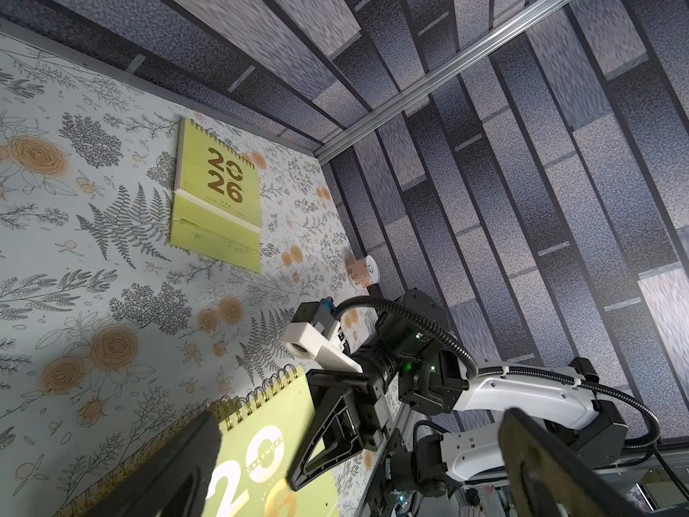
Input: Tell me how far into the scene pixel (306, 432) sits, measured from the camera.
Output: 0.273 metres.
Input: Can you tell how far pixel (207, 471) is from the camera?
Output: 0.091 metres.
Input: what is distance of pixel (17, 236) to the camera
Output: 0.269 metres.
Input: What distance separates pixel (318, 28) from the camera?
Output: 0.523 metres.
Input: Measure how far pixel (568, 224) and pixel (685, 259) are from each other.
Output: 0.233 metres.
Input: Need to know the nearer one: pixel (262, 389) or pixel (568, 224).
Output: Pixel (262, 389).
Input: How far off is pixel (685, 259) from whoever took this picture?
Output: 0.608 metres.
